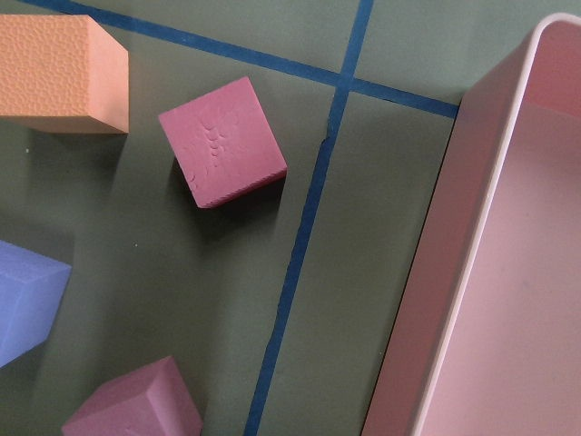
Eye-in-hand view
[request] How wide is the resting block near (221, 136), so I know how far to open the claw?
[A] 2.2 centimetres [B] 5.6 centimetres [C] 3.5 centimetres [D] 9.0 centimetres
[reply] [B] 5.6 centimetres
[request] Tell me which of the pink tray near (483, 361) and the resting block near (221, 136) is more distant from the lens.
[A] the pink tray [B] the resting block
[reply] [A] the pink tray
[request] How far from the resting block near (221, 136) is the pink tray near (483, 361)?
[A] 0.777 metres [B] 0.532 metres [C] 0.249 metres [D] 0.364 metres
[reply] [C] 0.249 metres
